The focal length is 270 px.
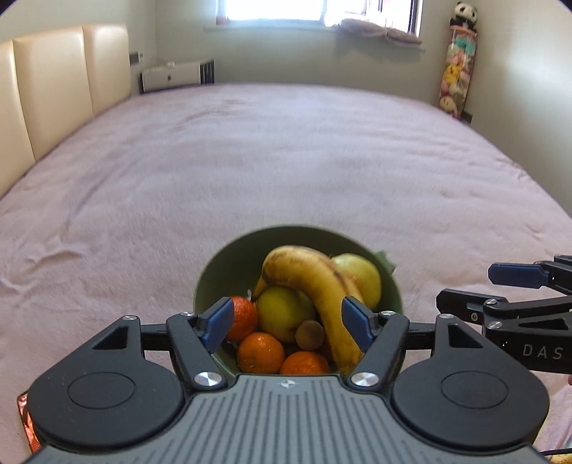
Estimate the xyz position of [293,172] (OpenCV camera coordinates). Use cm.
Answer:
(1.2, -14.3, 56.2)

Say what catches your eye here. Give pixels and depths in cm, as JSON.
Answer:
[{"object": "bed", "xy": [286, 161], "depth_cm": 60.3}, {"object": "bowl", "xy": [211, 271], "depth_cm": 26.6}, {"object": "banana", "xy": [315, 286], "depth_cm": 22.3}]

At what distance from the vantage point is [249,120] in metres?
0.825

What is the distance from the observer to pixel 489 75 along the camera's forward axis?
1.459m

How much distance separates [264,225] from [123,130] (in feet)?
2.622

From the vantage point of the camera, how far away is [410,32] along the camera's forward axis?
1.724m

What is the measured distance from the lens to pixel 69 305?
28.0 centimetres

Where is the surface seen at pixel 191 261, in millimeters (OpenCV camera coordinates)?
(-136, 31, 361)

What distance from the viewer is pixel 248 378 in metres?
0.063

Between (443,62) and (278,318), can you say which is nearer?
(278,318)

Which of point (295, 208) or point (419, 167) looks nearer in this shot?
point (295, 208)

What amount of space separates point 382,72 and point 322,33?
634mm

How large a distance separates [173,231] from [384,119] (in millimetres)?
913

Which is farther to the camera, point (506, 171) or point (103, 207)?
point (506, 171)

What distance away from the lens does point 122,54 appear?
1.071 meters

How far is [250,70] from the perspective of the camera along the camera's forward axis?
1892mm

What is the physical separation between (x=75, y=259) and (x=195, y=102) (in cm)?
96.7

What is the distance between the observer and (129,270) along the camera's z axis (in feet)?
1.111
